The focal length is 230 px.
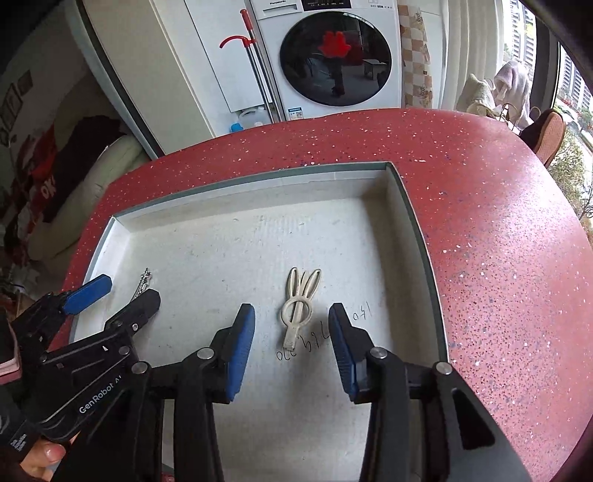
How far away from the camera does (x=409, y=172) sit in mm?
185

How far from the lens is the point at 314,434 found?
98 millimetres

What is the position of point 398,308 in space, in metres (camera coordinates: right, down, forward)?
(0.066, 0.034, 0.125)

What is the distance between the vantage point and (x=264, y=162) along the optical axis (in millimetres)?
233

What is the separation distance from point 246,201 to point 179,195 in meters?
0.063

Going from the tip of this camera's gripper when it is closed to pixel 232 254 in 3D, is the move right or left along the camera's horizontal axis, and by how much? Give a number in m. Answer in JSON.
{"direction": "left", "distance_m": 0.046}

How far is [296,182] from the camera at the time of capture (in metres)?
0.170

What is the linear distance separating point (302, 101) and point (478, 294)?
1.085 metres

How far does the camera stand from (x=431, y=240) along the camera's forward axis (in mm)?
147

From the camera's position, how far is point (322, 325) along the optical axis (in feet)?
0.430

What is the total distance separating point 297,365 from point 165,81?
0.912 m

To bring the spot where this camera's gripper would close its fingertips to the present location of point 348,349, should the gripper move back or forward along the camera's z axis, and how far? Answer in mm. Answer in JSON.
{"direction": "back", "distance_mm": 49}

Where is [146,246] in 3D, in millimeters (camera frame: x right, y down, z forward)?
(-153, -7, 207)

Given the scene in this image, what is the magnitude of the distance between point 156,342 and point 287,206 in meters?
0.155

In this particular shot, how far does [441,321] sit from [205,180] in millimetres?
260

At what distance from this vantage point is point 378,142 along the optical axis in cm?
21.6

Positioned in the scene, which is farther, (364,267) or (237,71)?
(237,71)

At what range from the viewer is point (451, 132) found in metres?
0.207

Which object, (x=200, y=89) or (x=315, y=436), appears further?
(x=200, y=89)

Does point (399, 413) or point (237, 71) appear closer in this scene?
point (399, 413)

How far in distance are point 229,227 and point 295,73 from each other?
0.969m

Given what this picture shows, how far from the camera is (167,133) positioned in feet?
2.446

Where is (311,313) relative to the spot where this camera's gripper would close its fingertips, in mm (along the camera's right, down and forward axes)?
(12, -1, 2)

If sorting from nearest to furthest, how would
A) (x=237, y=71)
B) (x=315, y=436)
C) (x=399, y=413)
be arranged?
(x=399, y=413)
(x=315, y=436)
(x=237, y=71)

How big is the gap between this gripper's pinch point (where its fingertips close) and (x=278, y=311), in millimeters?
15

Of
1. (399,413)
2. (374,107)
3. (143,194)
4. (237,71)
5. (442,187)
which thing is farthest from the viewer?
(374,107)

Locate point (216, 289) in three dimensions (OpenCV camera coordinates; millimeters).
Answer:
(-54, 27, 161)
